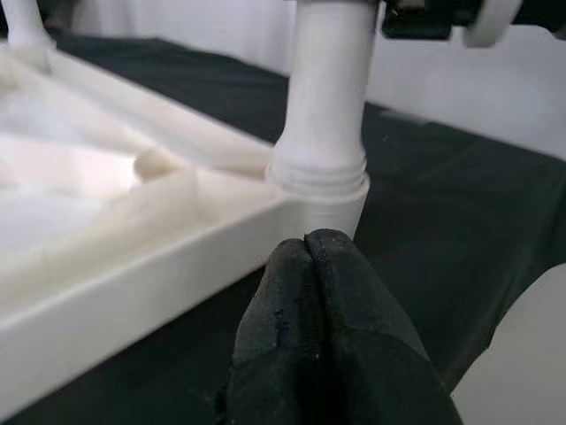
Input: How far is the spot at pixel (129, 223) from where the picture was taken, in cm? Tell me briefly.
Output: The spot at pixel (129, 223) sits 17.9 cm from the camera.
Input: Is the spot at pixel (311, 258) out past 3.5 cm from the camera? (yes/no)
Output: yes
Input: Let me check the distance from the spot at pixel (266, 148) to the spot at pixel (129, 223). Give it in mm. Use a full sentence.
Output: Measured point to point, the spot at pixel (266, 148) and the spot at pixel (129, 223) are 97 mm apart.
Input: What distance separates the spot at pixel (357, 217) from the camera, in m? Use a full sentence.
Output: The camera is separated from the spot at pixel (357, 217) by 0.208 m.
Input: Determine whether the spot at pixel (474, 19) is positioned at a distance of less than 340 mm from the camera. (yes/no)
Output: yes
